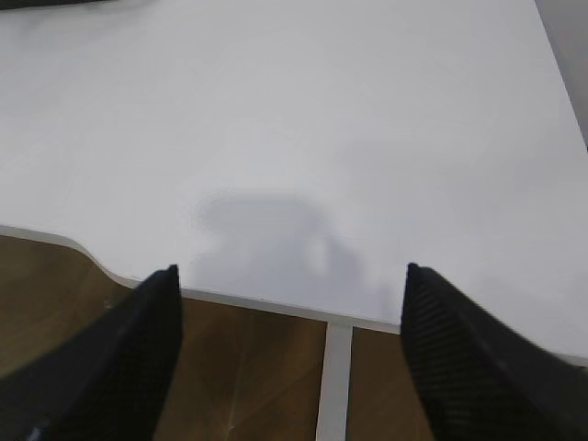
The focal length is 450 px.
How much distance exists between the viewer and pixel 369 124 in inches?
19.19

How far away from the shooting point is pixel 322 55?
1.785 feet

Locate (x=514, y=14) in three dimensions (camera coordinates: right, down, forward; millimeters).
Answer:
(308, -267, 640)

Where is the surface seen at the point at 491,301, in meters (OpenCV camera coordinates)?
(0.164, 0.082, 0.382)

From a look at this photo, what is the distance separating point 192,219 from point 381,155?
7.95 inches

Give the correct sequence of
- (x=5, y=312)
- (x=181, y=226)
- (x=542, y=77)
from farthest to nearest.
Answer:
(x=5, y=312) → (x=542, y=77) → (x=181, y=226)

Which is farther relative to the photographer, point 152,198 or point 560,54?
point 560,54

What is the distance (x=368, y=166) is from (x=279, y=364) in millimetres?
885

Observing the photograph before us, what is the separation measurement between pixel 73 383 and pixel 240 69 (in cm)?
48.2

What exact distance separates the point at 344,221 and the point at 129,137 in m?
0.224

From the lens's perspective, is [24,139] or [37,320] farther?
[37,320]

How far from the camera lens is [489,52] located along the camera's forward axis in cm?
58.1

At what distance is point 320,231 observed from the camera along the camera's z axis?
404mm

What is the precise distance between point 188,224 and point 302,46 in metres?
0.281

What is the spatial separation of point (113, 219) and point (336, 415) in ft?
3.116

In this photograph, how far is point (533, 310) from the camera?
1.249ft

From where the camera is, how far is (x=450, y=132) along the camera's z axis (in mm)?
493

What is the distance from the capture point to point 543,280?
15.72 inches

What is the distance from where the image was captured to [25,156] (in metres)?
0.414

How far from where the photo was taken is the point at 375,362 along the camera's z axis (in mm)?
1236

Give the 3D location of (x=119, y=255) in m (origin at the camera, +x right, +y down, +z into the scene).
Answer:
(-0.144, 0.042, 0.369)

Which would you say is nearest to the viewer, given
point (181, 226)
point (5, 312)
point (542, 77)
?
point (181, 226)

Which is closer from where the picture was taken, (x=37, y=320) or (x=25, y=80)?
(x=25, y=80)
